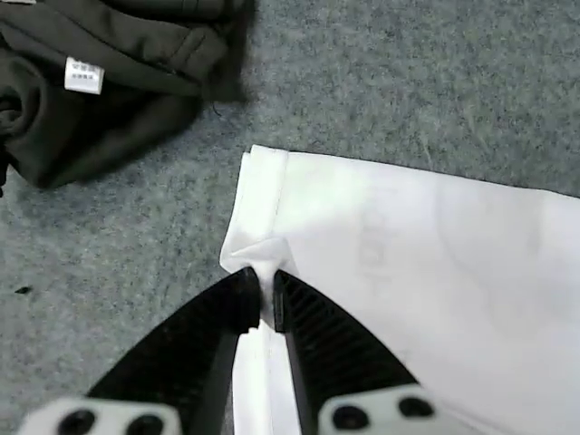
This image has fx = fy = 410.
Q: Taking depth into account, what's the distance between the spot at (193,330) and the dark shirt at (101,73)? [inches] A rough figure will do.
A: Close to 6 in.
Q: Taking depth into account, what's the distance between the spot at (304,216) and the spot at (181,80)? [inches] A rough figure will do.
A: Close to 4 in.
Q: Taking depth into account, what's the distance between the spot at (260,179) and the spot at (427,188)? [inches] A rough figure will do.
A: Close to 3 in.
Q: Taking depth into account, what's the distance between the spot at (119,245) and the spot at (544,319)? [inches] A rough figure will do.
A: Close to 8 in.
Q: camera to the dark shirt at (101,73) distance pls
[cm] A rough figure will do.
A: Around 19 cm.
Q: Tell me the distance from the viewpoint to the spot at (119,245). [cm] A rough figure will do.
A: The camera is 21 cm from the spot at (119,245).
